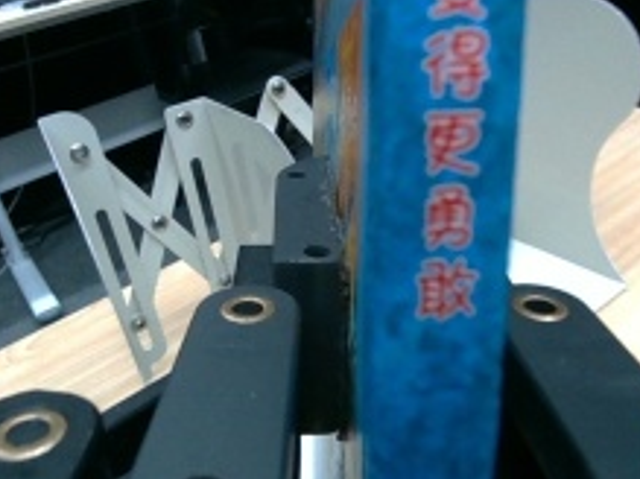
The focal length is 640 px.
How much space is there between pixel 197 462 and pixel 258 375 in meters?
0.013

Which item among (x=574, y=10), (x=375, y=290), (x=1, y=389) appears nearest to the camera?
(x=375, y=290)

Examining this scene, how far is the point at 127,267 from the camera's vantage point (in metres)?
0.352

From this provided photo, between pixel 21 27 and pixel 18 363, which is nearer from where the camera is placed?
pixel 18 363

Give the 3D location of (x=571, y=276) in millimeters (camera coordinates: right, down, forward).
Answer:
(160, 23, 404)

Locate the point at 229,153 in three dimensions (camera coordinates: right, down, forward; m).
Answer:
(-0.052, -0.049, 0.360)

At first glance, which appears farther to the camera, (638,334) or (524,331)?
(638,334)

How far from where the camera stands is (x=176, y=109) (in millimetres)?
334

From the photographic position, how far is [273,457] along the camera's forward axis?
5.5 centimetres

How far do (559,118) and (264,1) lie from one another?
1460 mm

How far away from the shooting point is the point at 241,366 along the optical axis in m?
0.067

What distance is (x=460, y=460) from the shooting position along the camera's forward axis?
0.061 meters

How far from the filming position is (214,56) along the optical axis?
209.2 centimetres

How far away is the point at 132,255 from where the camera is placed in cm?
35.1

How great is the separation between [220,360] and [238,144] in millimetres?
299

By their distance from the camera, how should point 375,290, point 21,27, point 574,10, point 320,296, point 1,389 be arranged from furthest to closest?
point 21,27 → point 1,389 → point 574,10 → point 320,296 → point 375,290

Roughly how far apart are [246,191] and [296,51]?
1.700 metres

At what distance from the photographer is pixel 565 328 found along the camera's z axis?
7.5 cm

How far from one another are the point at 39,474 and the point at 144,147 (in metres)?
2.008

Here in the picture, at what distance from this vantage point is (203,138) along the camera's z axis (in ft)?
1.144

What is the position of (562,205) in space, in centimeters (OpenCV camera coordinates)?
(15.5, -2.2, 40.5)

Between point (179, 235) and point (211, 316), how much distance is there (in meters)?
0.299

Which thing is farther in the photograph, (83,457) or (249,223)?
(249,223)
